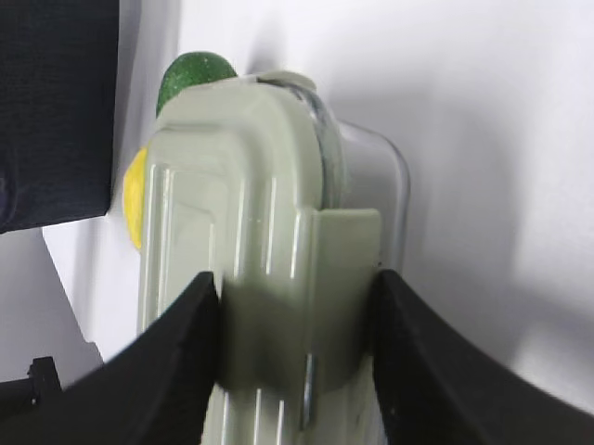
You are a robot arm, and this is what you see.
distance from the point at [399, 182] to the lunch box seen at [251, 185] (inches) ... 2.3
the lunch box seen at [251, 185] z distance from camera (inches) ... 4.0
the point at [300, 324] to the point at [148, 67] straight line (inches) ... 11.7
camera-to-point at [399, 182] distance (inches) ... 5.6
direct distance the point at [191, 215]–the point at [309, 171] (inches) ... 1.9
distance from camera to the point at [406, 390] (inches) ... 3.4
